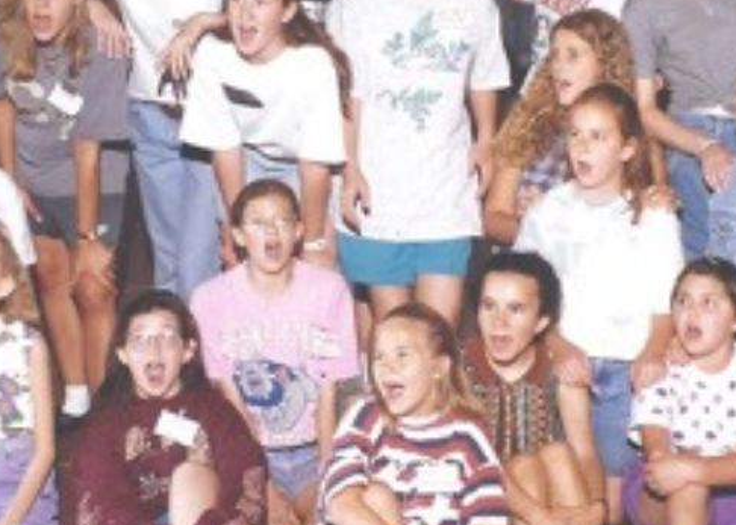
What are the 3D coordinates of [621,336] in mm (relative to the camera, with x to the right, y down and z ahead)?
(541, 158, 5270)

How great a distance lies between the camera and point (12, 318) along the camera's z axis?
16.5ft

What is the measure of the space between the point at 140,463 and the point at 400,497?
0.57 metres

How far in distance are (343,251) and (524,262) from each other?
88 centimetres

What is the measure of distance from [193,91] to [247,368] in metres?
0.78

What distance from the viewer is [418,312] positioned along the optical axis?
459cm

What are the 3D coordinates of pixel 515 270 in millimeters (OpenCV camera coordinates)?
(295, 15, 4922)

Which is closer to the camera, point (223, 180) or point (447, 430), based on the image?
point (447, 430)

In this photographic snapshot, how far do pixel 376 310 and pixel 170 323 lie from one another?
39.4 inches

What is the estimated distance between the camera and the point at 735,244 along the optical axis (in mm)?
5306

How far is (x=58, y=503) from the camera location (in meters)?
5.48

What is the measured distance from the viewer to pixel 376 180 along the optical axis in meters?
5.61

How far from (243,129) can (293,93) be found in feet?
0.51

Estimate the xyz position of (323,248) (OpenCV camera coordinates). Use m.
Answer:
(-0.10, -0.03, 5.49)

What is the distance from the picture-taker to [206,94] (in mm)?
5554

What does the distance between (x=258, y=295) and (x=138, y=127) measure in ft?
3.19

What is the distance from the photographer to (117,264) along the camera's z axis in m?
6.82

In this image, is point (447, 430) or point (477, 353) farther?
point (477, 353)

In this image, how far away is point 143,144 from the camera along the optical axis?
19.6 feet

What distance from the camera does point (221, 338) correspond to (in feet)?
16.8
